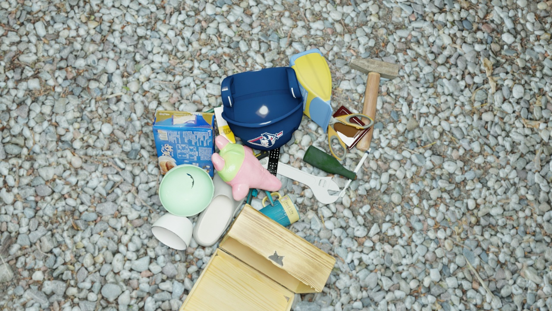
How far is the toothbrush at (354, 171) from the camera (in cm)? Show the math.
Edge pixels: (370, 147), (339, 197)
Physical span parallel to the image plane ~ 18.3 cm
Span in pixels = sqrt((370 - 339)**2 + (197 - 147)**2) = 59 px
Focal length ~ 400 px
Distance from the camera = focal length * physical span / span in pixels = 400 * 18.3 / 59 = 124.1 cm
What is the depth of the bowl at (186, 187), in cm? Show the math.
Edge pixels: (158, 190), (214, 190)
Physical span parallel to the image plane ~ 15.6 cm
Span in pixels = 214 - 158 = 56 px
Distance from the camera = focal length * physical span / span in pixels = 400 * 15.6 / 56 = 111.4 cm
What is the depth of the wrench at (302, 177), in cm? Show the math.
Edge pixels: (265, 157), (336, 200)
Physical span parallel to the image plane ~ 25.7 cm
Span in pixels = sqrt((336 - 265)**2 + (200 - 157)**2) = 83 px
Distance from the camera = focal length * physical span / span in pixels = 400 * 25.7 / 83 = 123.9 cm
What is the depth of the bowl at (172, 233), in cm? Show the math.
Edge pixels: (151, 226), (191, 236)
Physical span parallel to the image plane ~ 11.8 cm
Span in pixels = sqrt((191 - 151)**2 + (236 - 226)**2) = 41 px
Distance from the camera = focal length * physical span / span in pixels = 400 * 11.8 / 41 = 115.1 cm
